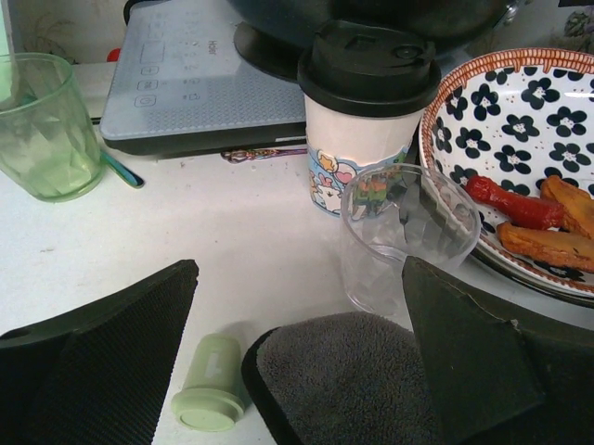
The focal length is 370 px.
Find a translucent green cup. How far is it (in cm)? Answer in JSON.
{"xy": [50, 152], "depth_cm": 25.6}
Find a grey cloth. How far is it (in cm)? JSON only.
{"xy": [343, 375], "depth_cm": 16.2}
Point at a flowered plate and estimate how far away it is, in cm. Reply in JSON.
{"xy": [508, 120], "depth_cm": 29.2}
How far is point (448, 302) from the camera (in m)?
0.10
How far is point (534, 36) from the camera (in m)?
0.40
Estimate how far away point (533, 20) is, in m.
0.40
